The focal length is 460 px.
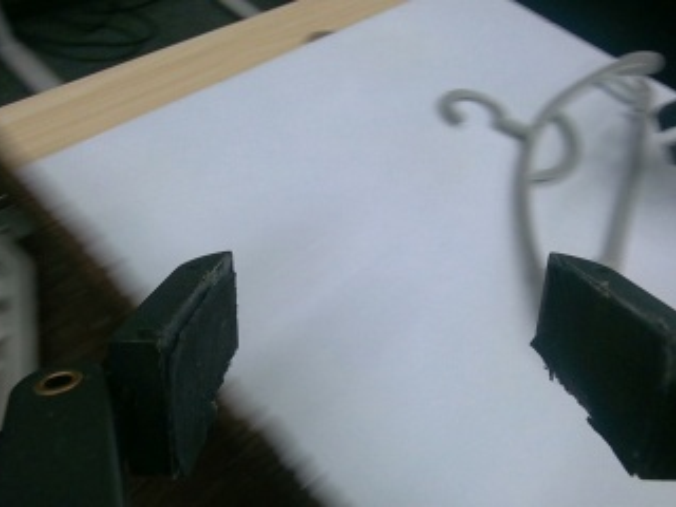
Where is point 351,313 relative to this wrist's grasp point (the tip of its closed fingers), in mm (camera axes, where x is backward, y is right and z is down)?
(-188, -3, 32)

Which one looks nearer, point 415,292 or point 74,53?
point 415,292

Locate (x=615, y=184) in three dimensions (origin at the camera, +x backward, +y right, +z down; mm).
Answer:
(-409, 253, -63)

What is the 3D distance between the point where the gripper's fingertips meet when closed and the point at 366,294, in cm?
19.9

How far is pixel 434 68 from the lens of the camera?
0.47 metres

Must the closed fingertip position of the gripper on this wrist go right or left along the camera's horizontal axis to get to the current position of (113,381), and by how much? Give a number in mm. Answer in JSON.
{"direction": "left", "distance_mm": 45}

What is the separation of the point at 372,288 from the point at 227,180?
0.14 meters

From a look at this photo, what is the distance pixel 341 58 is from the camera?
1.514 ft

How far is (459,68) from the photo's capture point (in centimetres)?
47.9

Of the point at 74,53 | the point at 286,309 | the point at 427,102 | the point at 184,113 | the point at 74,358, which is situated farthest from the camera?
the point at 74,53

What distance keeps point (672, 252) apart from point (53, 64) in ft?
5.44

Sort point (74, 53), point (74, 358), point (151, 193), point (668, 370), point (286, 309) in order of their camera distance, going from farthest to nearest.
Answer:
point (74, 53), point (151, 193), point (286, 309), point (74, 358), point (668, 370)

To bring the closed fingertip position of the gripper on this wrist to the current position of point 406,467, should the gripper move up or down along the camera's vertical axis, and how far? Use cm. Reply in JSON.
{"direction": "down", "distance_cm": 11.2}

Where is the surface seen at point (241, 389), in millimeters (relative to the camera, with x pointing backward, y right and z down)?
(-265, -55, 79)

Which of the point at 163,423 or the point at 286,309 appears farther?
the point at 286,309

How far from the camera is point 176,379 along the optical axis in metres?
0.07

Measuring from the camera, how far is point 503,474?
257 mm

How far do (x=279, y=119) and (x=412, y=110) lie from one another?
126mm

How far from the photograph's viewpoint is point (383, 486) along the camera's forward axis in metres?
0.25

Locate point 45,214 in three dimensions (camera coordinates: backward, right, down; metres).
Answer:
(-0.178, -0.112, -0.015)

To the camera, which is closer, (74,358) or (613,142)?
(74,358)

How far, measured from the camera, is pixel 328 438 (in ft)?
0.84

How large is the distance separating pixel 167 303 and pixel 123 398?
0.63 inches

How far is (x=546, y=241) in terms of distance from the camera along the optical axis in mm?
360

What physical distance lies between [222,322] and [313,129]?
0.33m

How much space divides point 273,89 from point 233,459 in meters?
0.32

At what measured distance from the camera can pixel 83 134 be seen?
0.39 m
